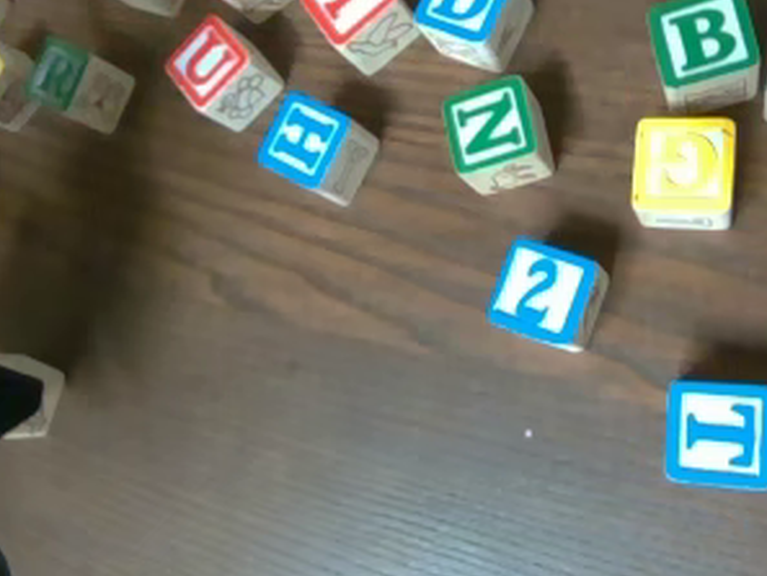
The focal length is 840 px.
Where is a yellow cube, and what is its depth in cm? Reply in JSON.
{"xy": [683, 171], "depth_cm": 26.4}
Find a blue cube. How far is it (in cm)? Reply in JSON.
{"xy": [721, 437], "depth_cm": 24.8}
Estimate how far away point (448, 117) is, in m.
0.295
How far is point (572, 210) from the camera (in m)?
0.305
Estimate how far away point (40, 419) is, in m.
0.373
